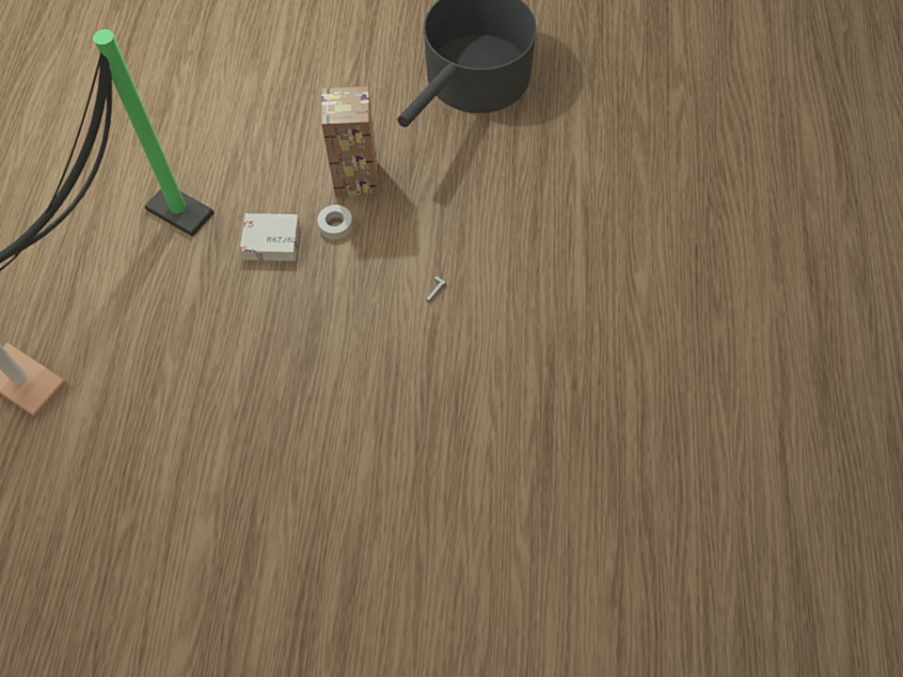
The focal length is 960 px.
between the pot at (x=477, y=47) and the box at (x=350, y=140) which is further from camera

the pot

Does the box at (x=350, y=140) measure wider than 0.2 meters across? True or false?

false

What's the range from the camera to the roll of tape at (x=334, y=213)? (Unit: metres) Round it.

1.6 meters

